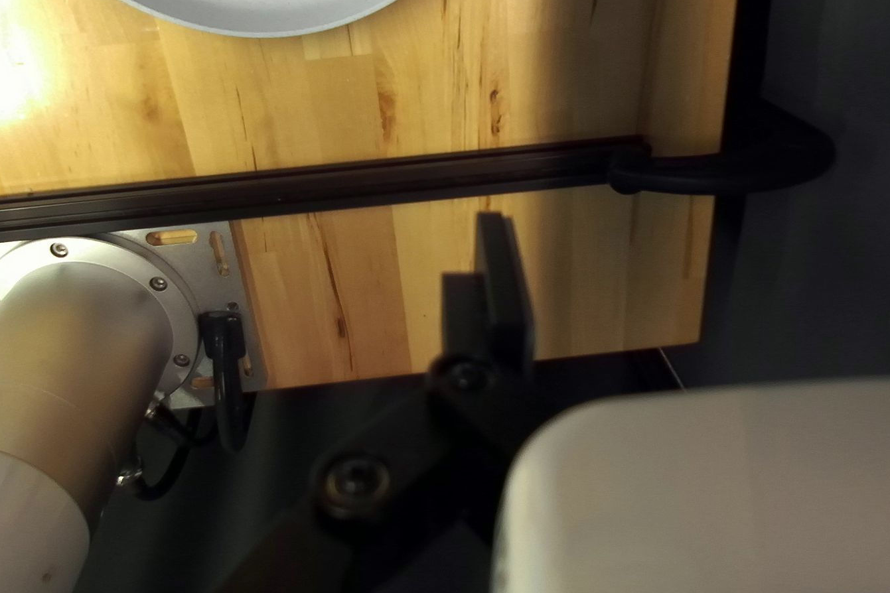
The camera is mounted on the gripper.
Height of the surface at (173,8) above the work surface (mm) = 22
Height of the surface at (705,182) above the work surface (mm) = 55
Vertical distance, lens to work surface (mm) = 371
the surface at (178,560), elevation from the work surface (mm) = 32
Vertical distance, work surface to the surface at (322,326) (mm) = 0
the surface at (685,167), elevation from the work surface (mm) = 44
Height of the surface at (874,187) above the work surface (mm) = 19
